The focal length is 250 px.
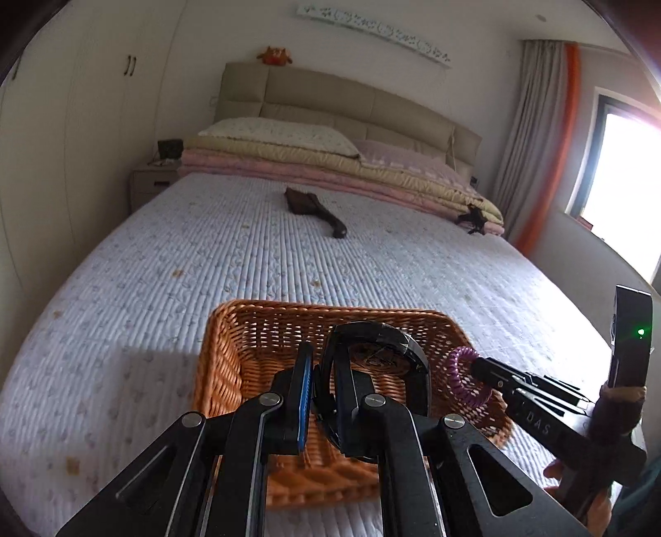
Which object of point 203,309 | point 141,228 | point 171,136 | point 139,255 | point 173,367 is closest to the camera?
point 173,367

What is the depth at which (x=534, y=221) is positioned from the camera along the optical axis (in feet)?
4.77

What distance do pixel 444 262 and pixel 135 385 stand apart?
0.71m

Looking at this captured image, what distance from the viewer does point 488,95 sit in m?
1.35

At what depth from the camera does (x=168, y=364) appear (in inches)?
8.94

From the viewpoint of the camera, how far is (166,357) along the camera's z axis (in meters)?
0.23

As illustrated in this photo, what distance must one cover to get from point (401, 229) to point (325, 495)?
77.0 cm

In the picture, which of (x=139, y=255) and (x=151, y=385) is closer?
(x=151, y=385)

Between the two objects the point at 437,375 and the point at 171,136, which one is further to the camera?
the point at 171,136

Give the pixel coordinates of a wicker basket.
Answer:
[231, 355]

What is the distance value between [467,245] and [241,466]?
104.6cm

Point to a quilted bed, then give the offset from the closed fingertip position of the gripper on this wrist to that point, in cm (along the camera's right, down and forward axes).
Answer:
(207, 256), offset (-20.4, -8.0, 27.7)

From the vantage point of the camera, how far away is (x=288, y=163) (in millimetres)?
947

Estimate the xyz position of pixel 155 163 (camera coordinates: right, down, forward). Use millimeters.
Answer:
(-1110, -782, 1265)

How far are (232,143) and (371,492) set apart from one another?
3.597ft

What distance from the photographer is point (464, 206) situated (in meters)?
1.16

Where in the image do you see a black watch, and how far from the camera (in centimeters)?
(384, 343), 11.4 centimeters

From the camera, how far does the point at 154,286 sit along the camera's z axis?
1.028ft

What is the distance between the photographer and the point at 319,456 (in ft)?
0.60

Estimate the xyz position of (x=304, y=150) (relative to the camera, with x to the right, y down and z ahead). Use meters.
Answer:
(-0.084, -0.546, 0.953)
